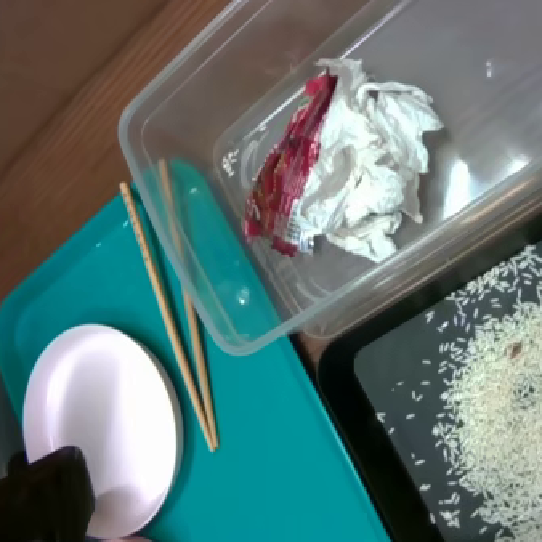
The left-right offset of the white plate seen at (101, 400) with respect to the end effector is 21.8 cm left.
The left-right offset of the chopstick seen at (146, 254) with respect to the end effector is 16.4 cm left.
Projected onto the approach axis, the distance from the fingertips to the chopstick seen at (146, 254) comes to 34.0 cm.
Along the gripper's pointing direction, the white plate seen at (101, 400) lies ahead of the fingertips by 31.6 cm.
